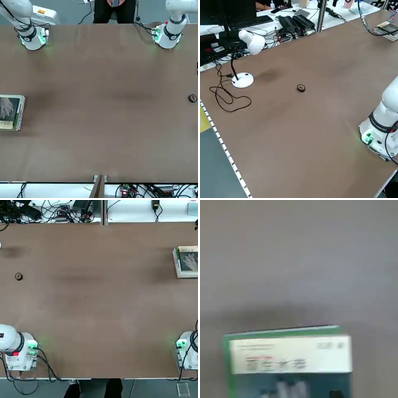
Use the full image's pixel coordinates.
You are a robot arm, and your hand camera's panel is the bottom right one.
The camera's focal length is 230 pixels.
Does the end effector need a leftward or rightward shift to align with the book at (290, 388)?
right
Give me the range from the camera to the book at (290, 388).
0.332m
